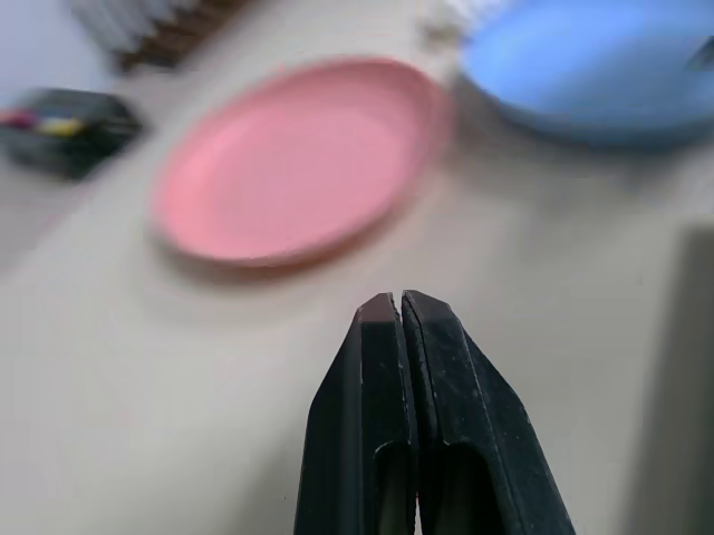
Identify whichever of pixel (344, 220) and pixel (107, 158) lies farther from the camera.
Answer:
pixel (107, 158)
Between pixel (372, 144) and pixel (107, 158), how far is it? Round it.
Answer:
approximately 26 centimeters
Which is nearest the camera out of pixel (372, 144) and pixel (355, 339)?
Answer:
pixel (355, 339)
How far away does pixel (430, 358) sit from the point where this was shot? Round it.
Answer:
approximately 7 centimeters
